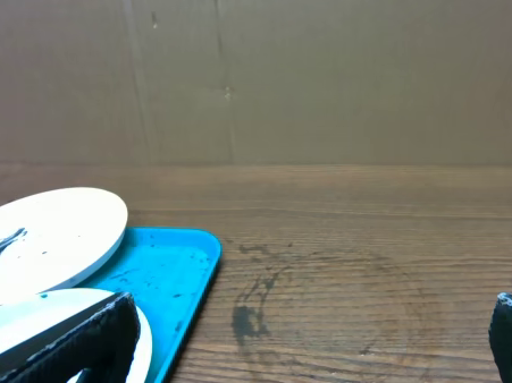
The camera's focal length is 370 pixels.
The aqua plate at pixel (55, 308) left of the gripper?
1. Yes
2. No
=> 1
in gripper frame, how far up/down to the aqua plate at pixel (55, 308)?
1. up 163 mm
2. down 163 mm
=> 2
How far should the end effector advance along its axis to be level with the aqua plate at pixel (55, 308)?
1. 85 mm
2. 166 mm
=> 2
